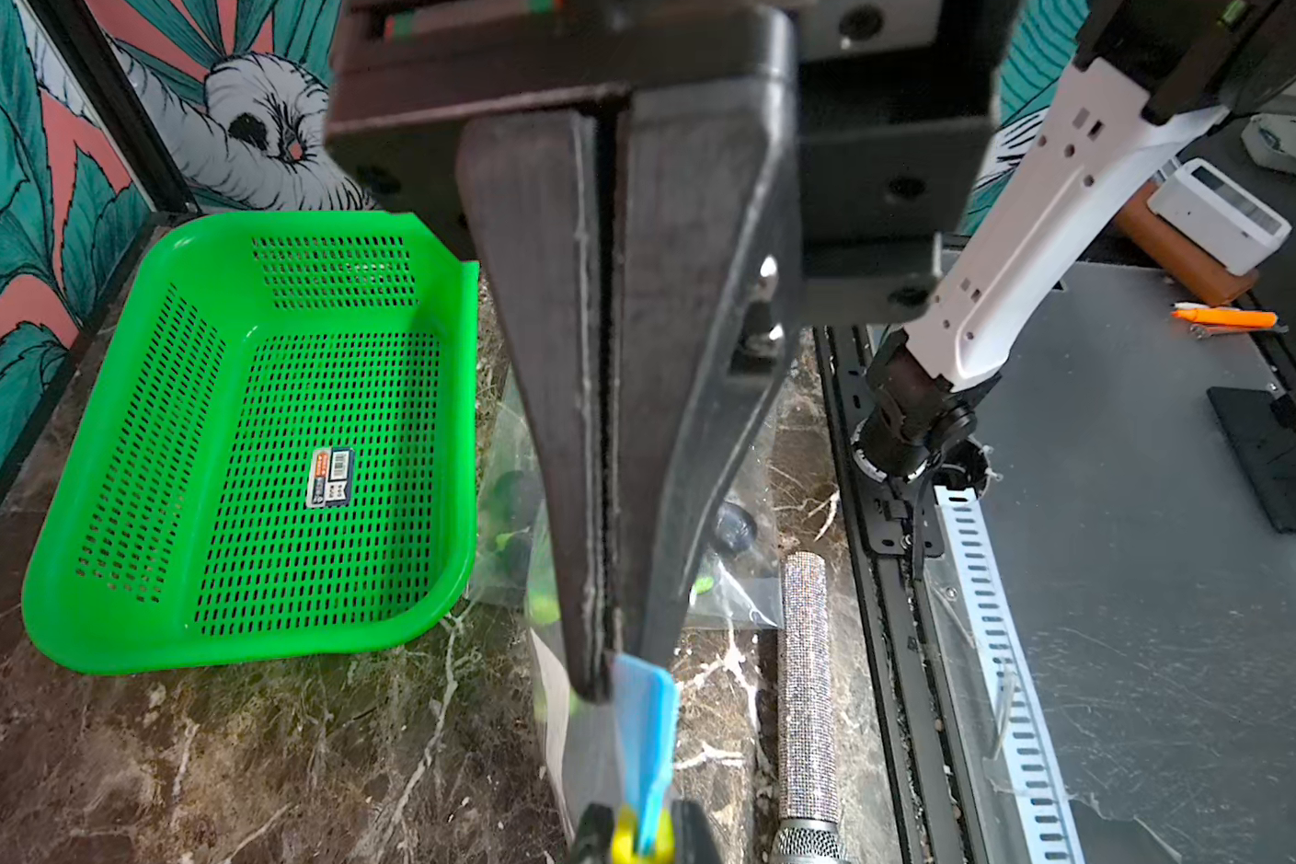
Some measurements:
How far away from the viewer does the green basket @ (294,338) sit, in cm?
Around 60.2 cm
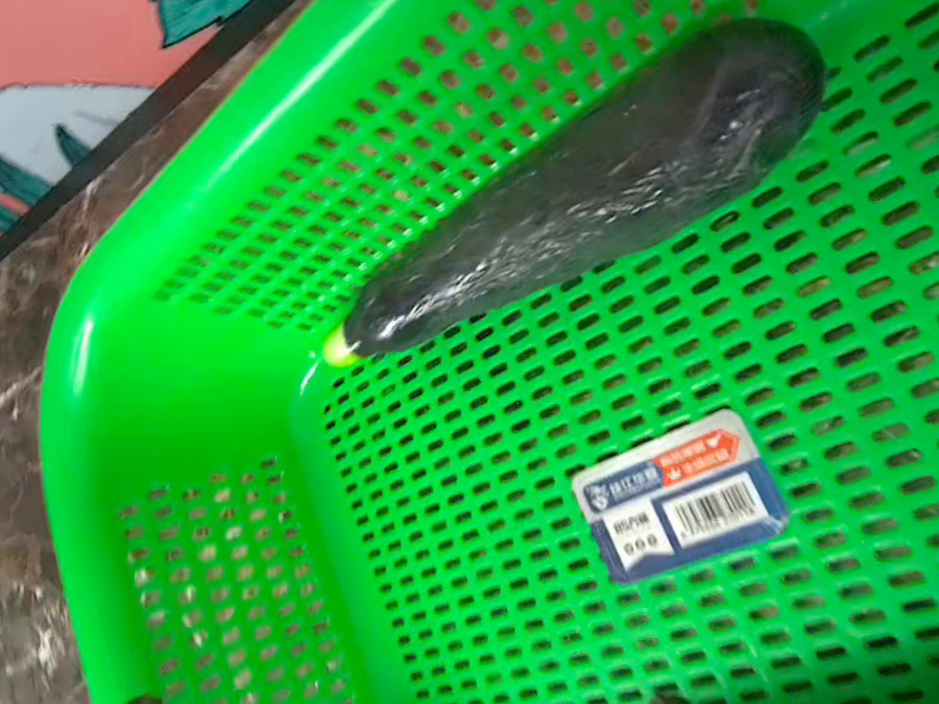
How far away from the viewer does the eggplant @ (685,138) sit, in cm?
Around 16.0 cm
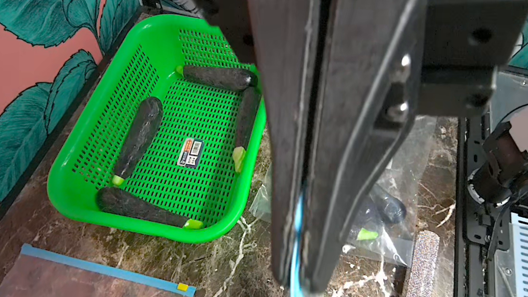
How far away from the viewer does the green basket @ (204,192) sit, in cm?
Around 54.0 cm
